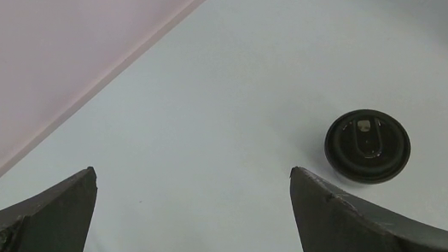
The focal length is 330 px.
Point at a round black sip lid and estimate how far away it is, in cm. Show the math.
Position in the image: (368, 145)
Edges: (367, 109), (367, 183)
Apparent size = 183 - 109 = 74 px
Actual size: about 8.8 cm
Depth = focal length * actual size / apparent size = 330 * 8.8 / 74 = 39.2 cm
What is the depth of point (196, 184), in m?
0.530
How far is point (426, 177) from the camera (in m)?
0.436
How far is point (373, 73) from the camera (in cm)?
50.6
